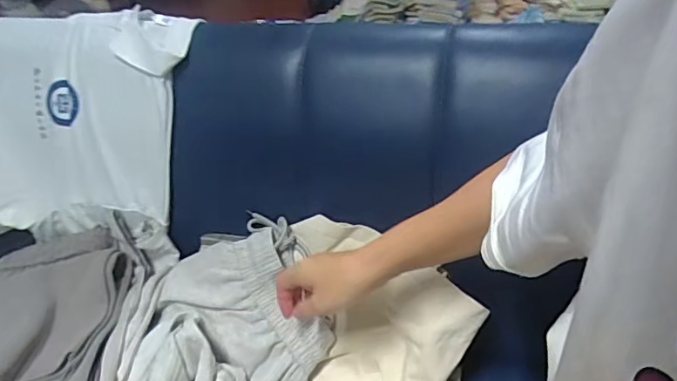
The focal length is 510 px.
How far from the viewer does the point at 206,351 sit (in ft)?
1.95

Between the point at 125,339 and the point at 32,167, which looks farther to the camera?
the point at 32,167

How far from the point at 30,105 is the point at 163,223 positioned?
26.7cm

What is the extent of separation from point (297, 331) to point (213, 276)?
13.5cm

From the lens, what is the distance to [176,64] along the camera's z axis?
66.5 centimetres

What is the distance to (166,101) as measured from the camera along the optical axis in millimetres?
692

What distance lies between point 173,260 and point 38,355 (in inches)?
7.54

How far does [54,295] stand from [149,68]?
0.33 m

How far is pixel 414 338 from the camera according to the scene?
1.948ft

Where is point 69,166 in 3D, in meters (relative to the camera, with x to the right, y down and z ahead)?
(-0.404, -0.039, 0.791)

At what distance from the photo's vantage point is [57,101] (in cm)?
75.4

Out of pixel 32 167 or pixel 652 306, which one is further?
pixel 32 167

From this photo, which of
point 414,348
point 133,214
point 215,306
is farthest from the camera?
point 133,214

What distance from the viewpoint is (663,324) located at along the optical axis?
0.704 feet

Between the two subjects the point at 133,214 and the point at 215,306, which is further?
the point at 133,214

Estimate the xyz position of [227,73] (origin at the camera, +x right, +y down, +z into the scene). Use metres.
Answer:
(-0.152, -0.162, 0.704)

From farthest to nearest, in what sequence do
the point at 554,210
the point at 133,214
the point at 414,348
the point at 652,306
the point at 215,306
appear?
the point at 133,214 → the point at 215,306 → the point at 414,348 → the point at 554,210 → the point at 652,306

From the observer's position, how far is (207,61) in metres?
0.70

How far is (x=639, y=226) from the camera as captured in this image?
0.691 feet

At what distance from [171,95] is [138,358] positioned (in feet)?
1.08

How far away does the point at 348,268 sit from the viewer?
49.8 centimetres

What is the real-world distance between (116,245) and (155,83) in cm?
24.5

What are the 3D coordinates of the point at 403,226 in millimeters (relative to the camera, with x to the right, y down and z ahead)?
(62, 33, 485)
